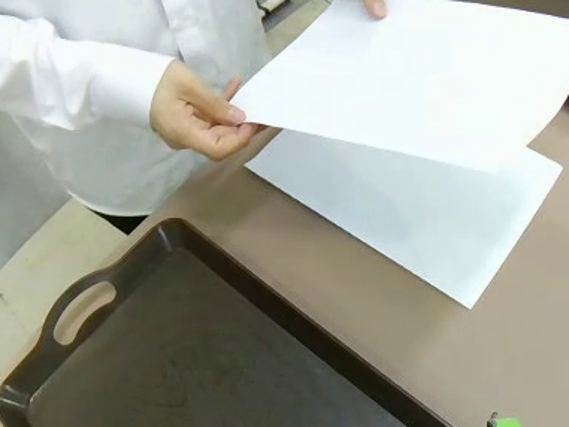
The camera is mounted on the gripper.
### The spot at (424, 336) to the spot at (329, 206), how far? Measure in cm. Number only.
17.4

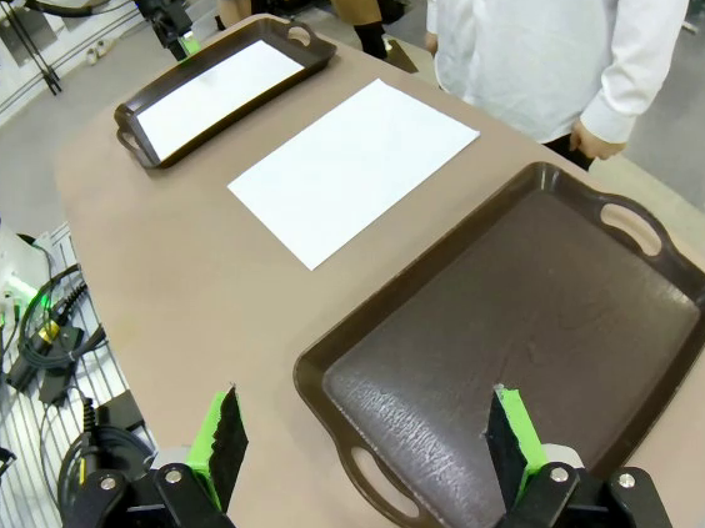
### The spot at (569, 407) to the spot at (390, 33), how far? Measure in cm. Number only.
251.3

